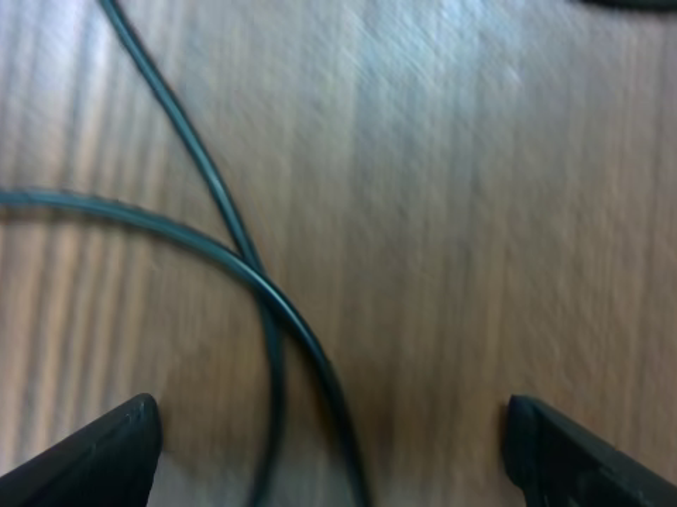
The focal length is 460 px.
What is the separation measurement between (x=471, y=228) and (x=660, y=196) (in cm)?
4.2

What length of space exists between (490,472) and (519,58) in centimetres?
9.0

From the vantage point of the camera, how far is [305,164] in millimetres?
99

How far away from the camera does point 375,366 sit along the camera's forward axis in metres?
0.099

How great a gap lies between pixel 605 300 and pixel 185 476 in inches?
3.91

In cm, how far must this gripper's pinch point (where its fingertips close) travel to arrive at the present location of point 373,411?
0.8

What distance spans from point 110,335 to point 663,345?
0.397 feet

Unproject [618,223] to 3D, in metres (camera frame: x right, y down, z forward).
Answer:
(0.061, -0.007, 0.099)

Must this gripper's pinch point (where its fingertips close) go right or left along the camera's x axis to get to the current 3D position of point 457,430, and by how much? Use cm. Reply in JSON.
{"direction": "right", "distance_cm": 2.6}

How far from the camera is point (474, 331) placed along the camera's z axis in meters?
0.099

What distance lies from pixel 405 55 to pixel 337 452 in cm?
8.8

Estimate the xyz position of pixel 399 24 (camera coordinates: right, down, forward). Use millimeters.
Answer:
(13, -50, 99)

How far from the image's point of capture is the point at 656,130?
99mm

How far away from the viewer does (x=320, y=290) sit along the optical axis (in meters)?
0.099

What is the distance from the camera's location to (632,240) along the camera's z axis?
9.9cm

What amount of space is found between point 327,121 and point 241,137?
0.019 m

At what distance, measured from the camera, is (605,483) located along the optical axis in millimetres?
64

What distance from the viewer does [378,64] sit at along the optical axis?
0.325ft

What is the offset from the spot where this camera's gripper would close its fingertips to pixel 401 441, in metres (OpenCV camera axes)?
(0.014, 0.006, 0.004)

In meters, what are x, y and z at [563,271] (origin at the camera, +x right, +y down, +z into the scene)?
(0.049, 0.004, 0.099)

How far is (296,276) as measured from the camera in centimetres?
9.9
